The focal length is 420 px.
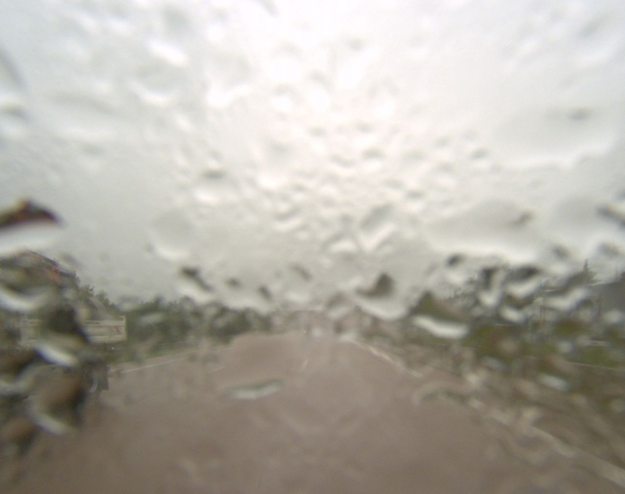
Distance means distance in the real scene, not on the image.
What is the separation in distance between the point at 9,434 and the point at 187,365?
1289cm

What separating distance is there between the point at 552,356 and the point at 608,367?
1894 mm

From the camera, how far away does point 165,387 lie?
40.4 ft

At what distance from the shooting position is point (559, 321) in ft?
91.8

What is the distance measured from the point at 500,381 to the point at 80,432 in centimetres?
844

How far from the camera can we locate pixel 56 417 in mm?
8266

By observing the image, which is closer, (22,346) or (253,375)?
(22,346)

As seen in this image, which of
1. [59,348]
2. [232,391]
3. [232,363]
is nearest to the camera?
[59,348]

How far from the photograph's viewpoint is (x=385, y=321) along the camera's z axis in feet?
11.6

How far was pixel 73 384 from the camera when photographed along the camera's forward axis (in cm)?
878

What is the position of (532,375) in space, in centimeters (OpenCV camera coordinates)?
(420, 244, 773)

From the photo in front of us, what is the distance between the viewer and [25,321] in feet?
24.5

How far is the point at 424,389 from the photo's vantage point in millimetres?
9899

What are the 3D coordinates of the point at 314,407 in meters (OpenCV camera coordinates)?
(0.03, 3.20, 8.07)

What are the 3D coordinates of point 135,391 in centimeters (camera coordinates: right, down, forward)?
(-496, 402, 1131)

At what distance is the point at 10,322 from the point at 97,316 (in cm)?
378

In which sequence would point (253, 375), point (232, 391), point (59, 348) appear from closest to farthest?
1. point (59, 348)
2. point (232, 391)
3. point (253, 375)

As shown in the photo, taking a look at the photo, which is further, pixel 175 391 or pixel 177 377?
pixel 177 377

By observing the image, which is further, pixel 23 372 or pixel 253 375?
pixel 253 375

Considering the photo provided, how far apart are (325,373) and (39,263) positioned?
8737 mm

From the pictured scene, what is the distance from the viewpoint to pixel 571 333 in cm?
2507

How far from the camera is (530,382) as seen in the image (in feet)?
25.4

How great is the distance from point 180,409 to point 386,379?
6160 millimetres
